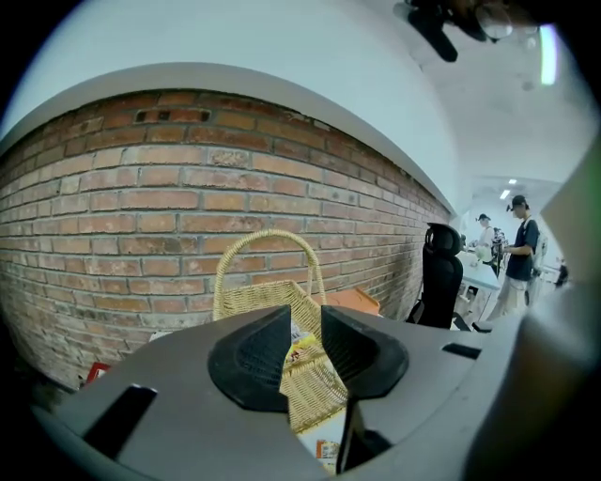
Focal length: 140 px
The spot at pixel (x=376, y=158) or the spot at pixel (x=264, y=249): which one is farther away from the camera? the spot at pixel (x=376, y=158)
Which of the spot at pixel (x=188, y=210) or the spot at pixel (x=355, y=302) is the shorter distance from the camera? the spot at pixel (x=188, y=210)
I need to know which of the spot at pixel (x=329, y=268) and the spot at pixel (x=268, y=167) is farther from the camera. the spot at pixel (x=329, y=268)
